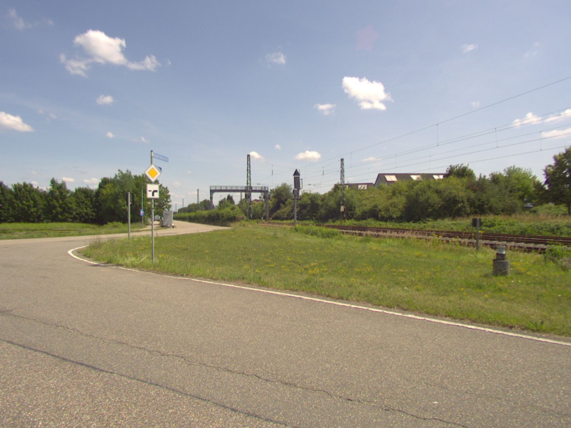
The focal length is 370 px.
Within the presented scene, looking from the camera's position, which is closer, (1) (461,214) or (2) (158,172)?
(2) (158,172)

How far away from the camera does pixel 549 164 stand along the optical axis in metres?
43.9

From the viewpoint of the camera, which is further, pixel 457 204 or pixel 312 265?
pixel 457 204

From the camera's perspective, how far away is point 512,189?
52.5 metres

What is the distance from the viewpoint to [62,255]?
13.5m

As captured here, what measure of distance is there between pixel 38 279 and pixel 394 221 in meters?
51.1

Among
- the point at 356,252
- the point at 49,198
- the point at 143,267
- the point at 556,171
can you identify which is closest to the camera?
the point at 143,267

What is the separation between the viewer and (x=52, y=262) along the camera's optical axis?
11.2 metres

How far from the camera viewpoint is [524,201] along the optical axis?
6033 centimetres

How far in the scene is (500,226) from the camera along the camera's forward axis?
35.3m

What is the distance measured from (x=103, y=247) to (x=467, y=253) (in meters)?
15.7

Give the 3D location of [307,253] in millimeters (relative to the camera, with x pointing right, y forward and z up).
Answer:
(909, 15816, -1628)

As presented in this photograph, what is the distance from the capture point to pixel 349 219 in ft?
224

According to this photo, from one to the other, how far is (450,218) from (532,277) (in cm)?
3609

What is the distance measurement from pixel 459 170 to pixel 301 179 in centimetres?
3248

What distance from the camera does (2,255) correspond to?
13.3 meters

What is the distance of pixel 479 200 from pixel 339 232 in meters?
28.4

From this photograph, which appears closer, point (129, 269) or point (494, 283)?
point (494, 283)

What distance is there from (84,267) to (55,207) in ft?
259

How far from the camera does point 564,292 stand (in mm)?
7621

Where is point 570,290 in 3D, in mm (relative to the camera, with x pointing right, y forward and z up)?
(5532, 7744, -1448)

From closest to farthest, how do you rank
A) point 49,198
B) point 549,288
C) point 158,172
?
point 549,288
point 158,172
point 49,198

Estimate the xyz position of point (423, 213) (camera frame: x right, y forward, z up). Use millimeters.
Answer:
(17842, 50055, 39)
